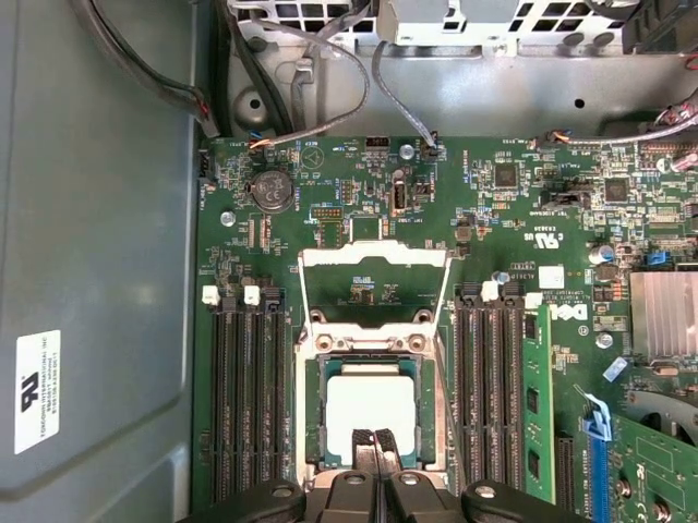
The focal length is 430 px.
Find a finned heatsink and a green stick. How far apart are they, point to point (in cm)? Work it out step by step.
Finned heatsink: at (663, 317), depth ≈ 20.9 cm
Green stick: at (536, 403), depth ≈ 19.9 cm
Difference in the image plane ≈ 7.7 cm
Depth difference = 20.9 - 19.9 = 1.0 cm
Straight-line distance = sqrt(difference in the image plane^2 + depth difference^2) = sqrt(7.7^2 + 1.0^2) = 7.8 cm
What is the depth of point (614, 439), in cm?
20.0
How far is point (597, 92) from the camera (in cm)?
24.4
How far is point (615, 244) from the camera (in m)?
0.224
